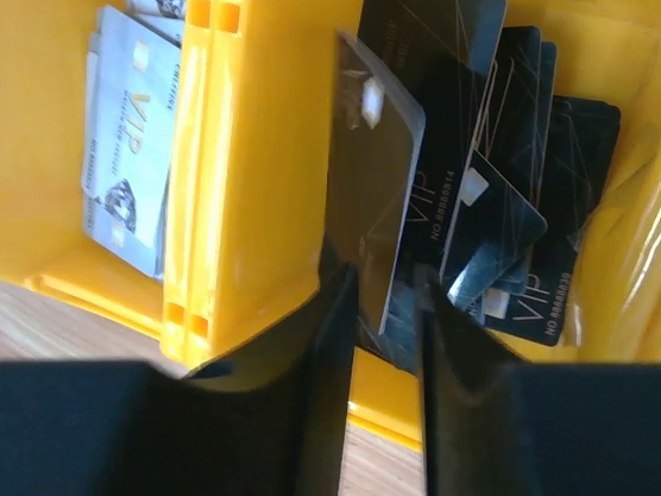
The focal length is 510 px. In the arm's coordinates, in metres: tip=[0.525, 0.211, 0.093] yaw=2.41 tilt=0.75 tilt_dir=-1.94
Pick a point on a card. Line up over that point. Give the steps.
Card: pixel (379, 121)
Going straight down, the gripper lands at: (420, 247)
Error right in the image ≈ -0.009 m
Error up in the image ≈ 0.044 m
Image right, in the arm's axes = (cos(yaw), sin(yaw)) = (cos(2.41), sin(2.41)) = (-0.744, 0.668)
Image up, in the arm's axes = (-sin(yaw), cos(yaw)) = (-0.668, -0.744)
Move = error right × image right + error up × image up = -0.009 × (-0.744, 0.668) + 0.044 × (-0.668, -0.744) = (-0.023, -0.039) m
New position = tip + move = (0.525, 0.211) + (-0.023, -0.039) = (0.502, 0.172) m
Length of the move = √((-0.023)² + (-0.039)²) = 0.045 m
Lined up to begin with (within 0.02 m)? 0.045 ≥ 0.02, so no
